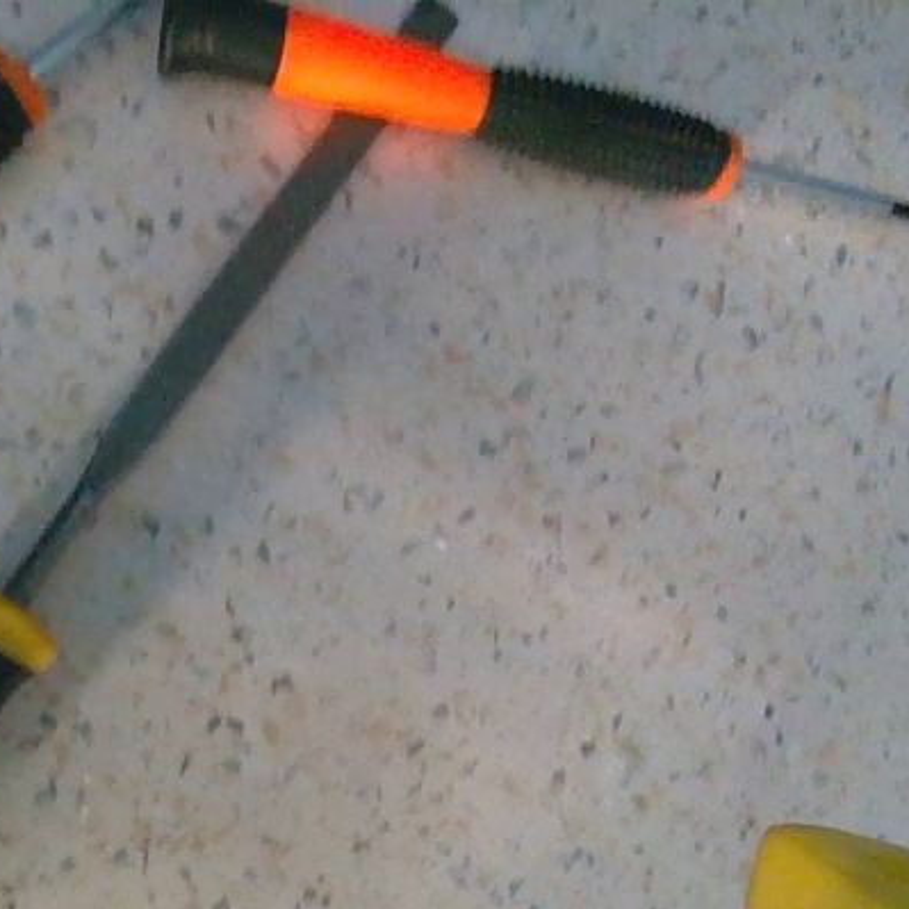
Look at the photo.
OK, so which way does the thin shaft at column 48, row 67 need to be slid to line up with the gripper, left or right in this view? right
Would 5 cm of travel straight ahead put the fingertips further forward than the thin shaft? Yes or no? no
